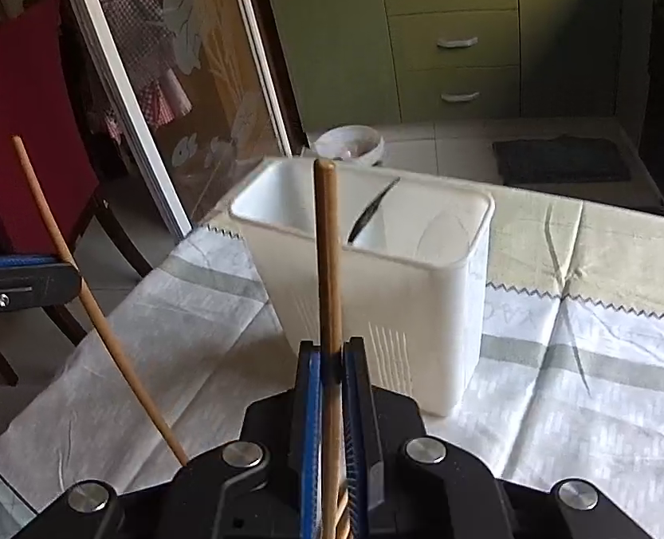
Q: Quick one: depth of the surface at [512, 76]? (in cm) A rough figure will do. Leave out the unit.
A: 163
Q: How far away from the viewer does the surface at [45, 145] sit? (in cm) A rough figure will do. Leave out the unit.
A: 104
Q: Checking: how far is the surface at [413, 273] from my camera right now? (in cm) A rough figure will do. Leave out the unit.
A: 23
